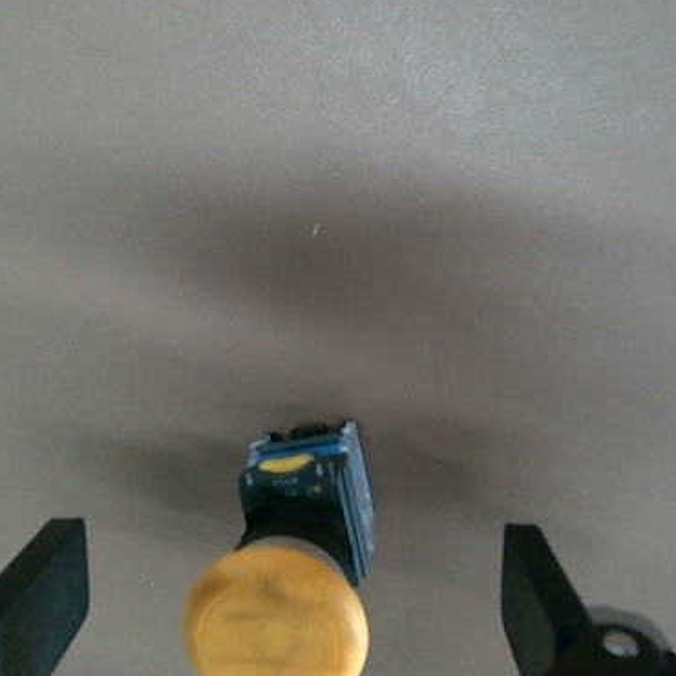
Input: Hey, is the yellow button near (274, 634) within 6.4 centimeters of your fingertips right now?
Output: Yes
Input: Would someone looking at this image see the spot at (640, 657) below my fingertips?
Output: Yes
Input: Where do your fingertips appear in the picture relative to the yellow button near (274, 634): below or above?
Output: Above
